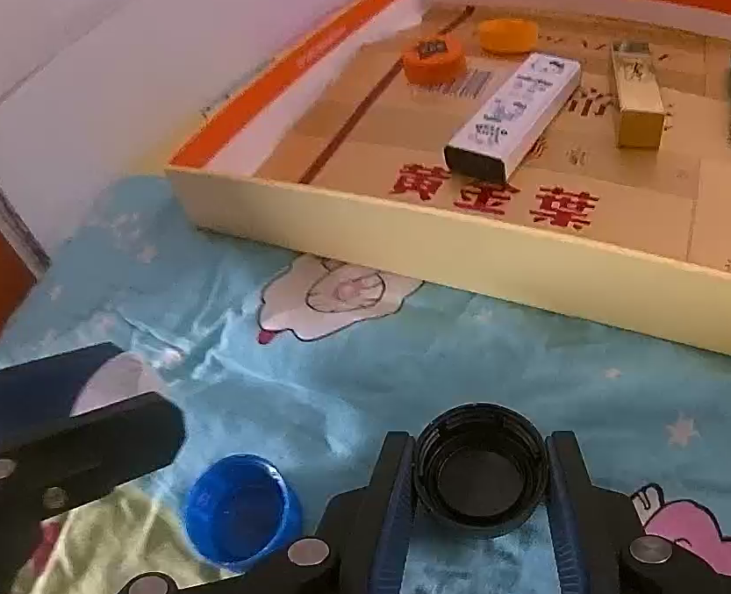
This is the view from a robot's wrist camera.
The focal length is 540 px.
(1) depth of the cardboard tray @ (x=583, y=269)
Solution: The z-distance from the camera to the cardboard tray @ (x=583, y=269) is 130 millimeters.
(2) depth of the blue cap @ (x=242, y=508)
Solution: The z-distance from the camera to the blue cap @ (x=242, y=508) is 137 millimeters.
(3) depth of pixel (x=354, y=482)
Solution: The z-distance from the camera to pixel (x=354, y=482) is 135 millimeters.
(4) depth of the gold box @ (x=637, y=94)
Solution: The z-distance from the camera to the gold box @ (x=637, y=94) is 178 millimeters.
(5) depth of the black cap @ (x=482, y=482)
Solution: The z-distance from the camera to the black cap @ (x=482, y=482) is 119 millimeters.
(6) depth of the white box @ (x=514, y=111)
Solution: The z-distance from the camera to the white box @ (x=514, y=111) is 196 millimeters.
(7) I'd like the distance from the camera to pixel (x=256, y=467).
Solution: Measured from the camera, pixel (x=256, y=467) is 136 millimeters away.
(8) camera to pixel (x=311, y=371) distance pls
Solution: The z-distance from the camera to pixel (x=311, y=371) is 159 millimeters.
